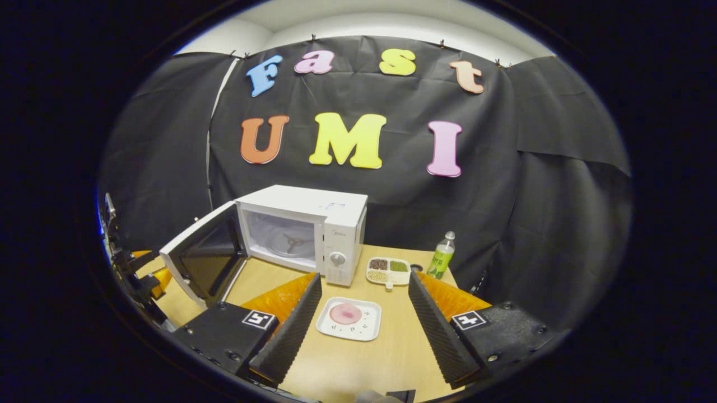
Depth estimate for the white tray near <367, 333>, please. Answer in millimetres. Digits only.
320
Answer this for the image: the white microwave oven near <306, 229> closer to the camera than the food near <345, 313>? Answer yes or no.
no
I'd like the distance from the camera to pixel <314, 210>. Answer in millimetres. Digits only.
482
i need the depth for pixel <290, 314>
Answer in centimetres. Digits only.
7.8
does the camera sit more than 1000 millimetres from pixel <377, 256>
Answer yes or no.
no
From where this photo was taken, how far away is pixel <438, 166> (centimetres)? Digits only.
76.6
